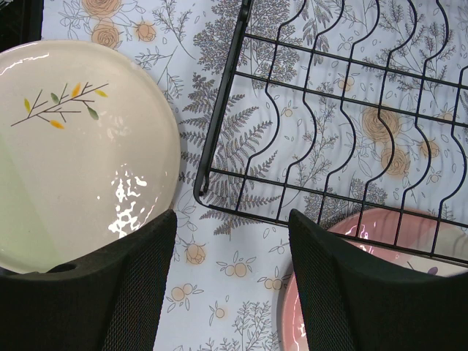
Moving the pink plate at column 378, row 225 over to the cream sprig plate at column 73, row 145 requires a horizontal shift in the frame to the left.
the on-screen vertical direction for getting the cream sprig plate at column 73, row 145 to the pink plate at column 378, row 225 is down
